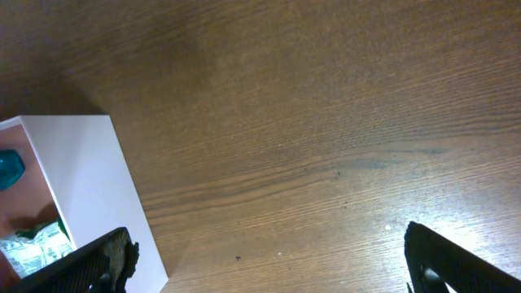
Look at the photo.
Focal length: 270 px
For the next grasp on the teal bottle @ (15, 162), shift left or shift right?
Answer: left
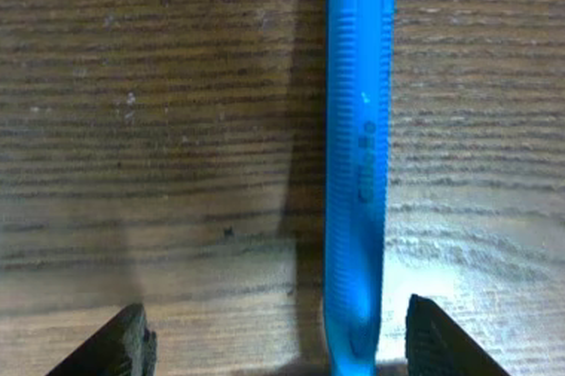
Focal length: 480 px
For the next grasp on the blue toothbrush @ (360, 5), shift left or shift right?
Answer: right
